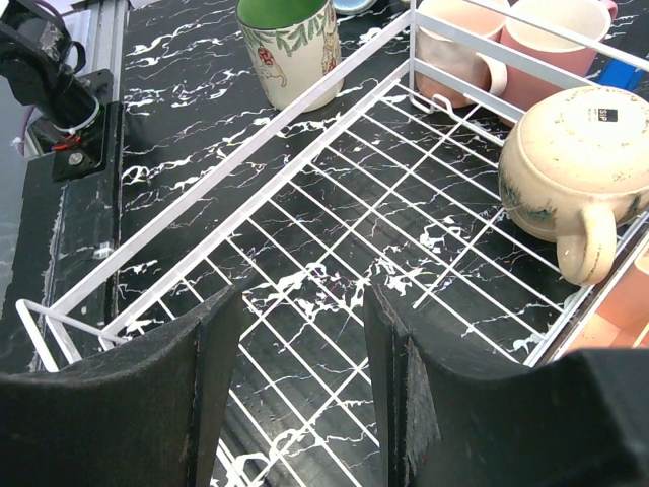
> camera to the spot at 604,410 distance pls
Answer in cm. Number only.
3.4
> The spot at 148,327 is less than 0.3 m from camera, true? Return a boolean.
false
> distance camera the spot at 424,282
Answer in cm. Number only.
35.6
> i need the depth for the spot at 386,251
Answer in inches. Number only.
14.8
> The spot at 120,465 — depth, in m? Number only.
0.063
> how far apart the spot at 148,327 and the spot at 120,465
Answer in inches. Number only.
13.8
